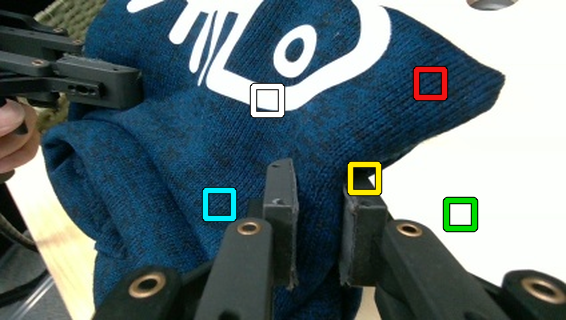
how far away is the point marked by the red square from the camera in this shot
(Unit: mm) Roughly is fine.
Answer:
71 millimeters
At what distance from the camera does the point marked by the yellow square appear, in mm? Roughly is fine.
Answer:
85 millimeters
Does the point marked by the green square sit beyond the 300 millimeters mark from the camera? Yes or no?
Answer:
no
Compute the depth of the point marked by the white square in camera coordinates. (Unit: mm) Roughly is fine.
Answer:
101 millimeters
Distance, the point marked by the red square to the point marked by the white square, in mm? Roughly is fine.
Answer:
51 millimeters
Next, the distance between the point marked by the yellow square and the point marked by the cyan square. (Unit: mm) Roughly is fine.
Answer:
55 millimeters
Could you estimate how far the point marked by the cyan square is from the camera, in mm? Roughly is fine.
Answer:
109 millimeters
